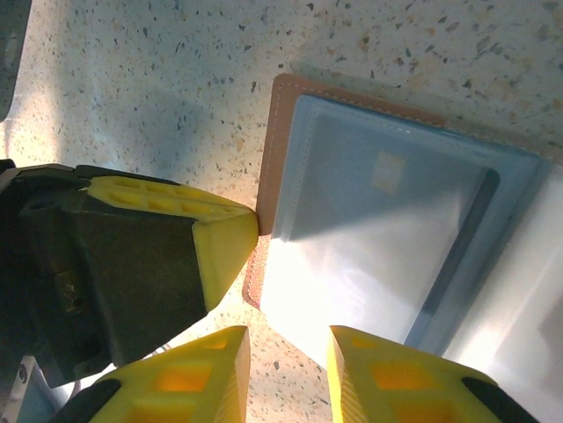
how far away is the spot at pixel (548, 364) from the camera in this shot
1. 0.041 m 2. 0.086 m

2

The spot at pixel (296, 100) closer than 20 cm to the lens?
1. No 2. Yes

2

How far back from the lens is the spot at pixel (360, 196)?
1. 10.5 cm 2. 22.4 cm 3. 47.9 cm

1

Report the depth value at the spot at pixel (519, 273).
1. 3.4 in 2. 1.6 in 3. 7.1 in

1

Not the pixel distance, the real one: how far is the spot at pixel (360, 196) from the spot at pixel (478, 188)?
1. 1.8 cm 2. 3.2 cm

2

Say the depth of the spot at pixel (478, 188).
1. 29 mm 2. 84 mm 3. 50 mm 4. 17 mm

2

